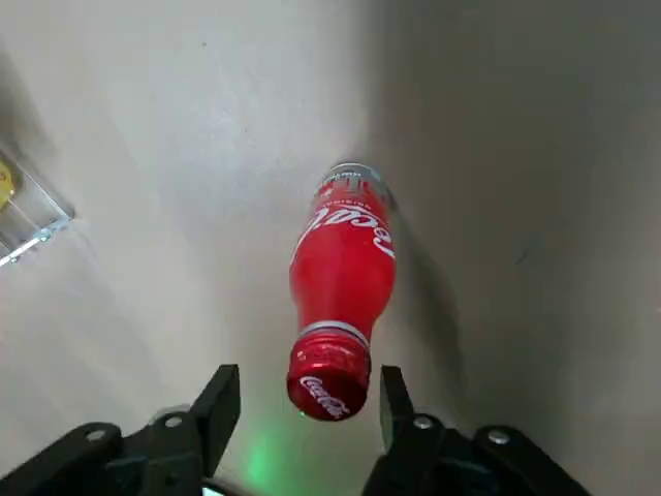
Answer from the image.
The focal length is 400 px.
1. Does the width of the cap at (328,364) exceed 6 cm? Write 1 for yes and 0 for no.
0
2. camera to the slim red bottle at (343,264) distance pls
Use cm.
17.1 cm.
